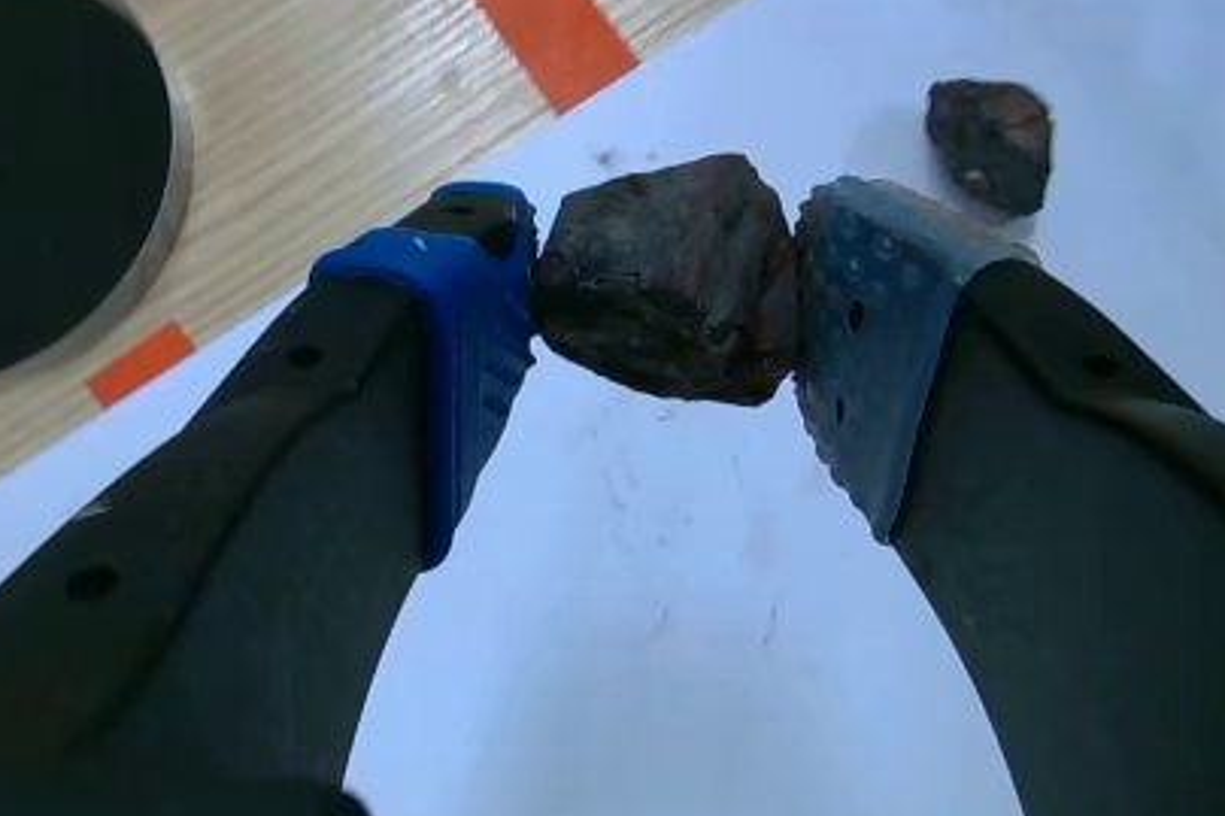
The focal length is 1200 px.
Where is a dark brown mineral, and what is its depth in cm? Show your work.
Location: (990, 128)
Endpoints: (988, 83), (988, 204)
Apparent span = 204 − 83 = 121 px
Physical span ≈ 2.3 cm
Depth = focal length × physical span ÷ apparent span = 1200 × 2.3 ÷ 121 = 22.8 cm
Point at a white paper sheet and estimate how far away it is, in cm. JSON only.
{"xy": [674, 711], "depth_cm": 20.7}
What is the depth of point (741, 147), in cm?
23.2
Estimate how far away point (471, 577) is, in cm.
21.2
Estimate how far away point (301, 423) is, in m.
0.09
